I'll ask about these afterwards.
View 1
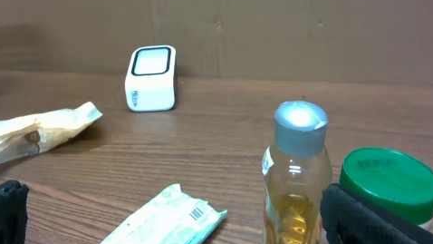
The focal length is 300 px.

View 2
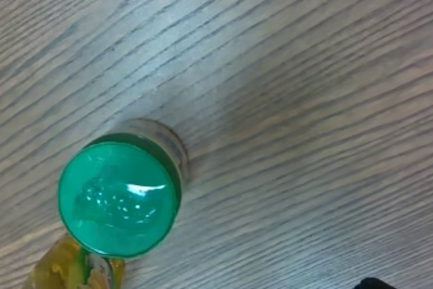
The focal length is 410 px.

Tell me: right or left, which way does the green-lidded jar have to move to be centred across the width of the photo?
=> right
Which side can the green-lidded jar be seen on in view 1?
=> right
